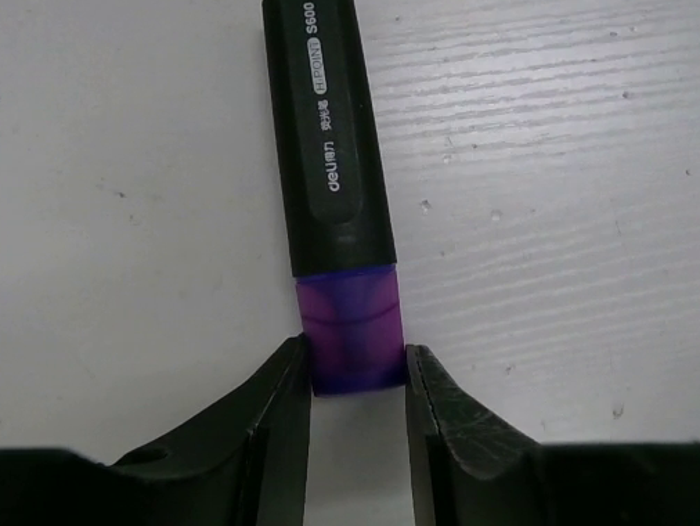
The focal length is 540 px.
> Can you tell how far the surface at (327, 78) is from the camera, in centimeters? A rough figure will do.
14 centimeters
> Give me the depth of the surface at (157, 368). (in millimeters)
159 millimeters
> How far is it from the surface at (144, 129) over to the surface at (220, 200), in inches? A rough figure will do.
1 inch
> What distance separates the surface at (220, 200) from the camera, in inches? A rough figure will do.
6 inches
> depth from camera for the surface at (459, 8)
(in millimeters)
154 millimeters
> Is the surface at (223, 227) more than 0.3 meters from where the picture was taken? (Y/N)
N
